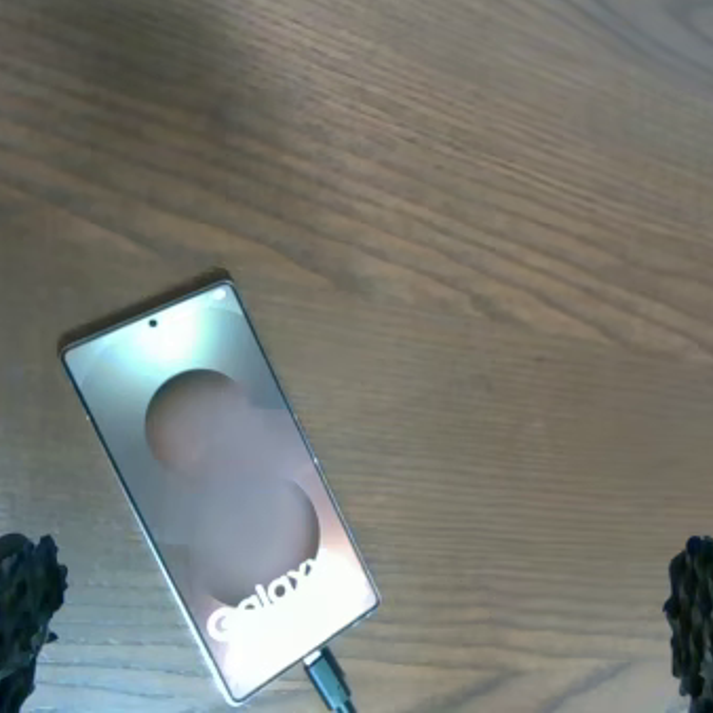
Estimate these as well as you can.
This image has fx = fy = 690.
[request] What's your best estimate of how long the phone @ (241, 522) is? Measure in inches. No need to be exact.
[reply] 7 in.
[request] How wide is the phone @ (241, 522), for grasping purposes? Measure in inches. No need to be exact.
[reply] 3 in.
